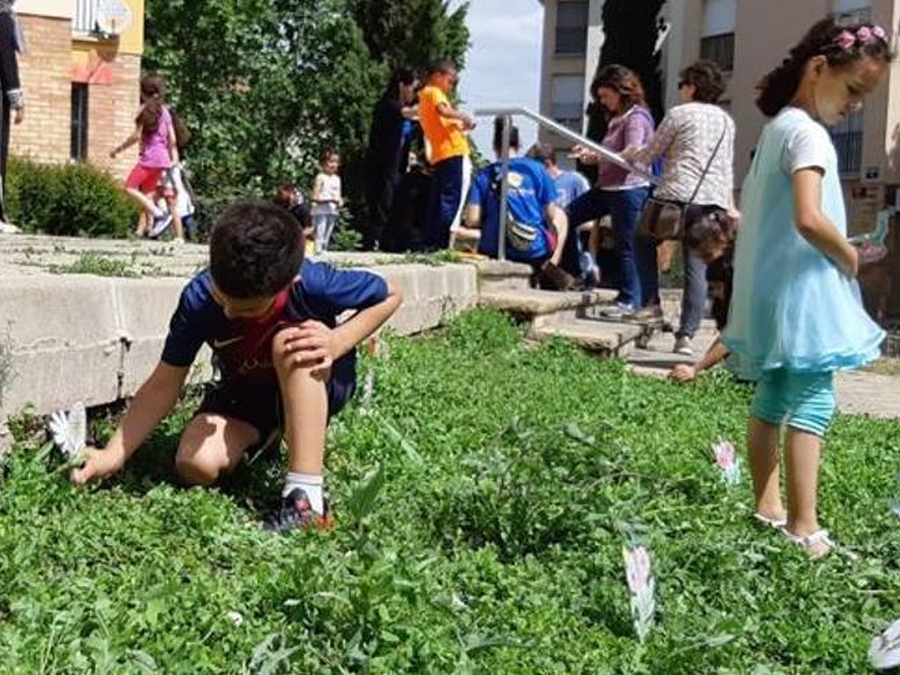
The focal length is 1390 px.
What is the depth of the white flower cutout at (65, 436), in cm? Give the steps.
Endpoints: (74, 402), (74, 464)
Physical size ≈ 16.4 cm
Size in pixels = 464 − 402 = 62 px
Distance from the camera = focal length × physical size ÷ size in pixels = 1390 × 16.4 ÷ 62 = 367.7 cm
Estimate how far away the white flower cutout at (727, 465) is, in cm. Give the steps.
Endpoints: (719, 438), (735, 485)
Physical size ≈ 16.9 cm
Size in pixels = √((735 − 719)² + (485 − 438)²) = 50 px
Distance from the camera = focal length × physical size ÷ size in pixels = 1390 × 16.9 ÷ 50 = 469.8 cm
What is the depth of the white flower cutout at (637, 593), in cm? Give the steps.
Endpoints: (631, 544), (645, 639)
Physical size ≈ 21.9 cm
Size in pixels = √((645 − 631)² + (639 − 544)²) = 96 px
Distance from the camera = focal length × physical size ÷ size in pixels = 1390 × 21.9 ÷ 96 = 317.1 cm
